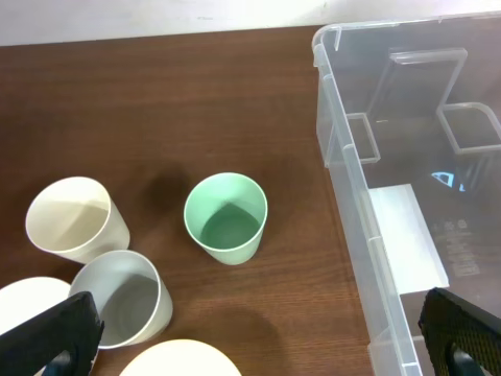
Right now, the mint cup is 27.7 cm from the gripper tips.
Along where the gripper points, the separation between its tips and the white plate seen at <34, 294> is 17.8 cm.
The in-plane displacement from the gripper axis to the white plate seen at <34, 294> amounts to 22.2 cm left and 16.4 cm down.
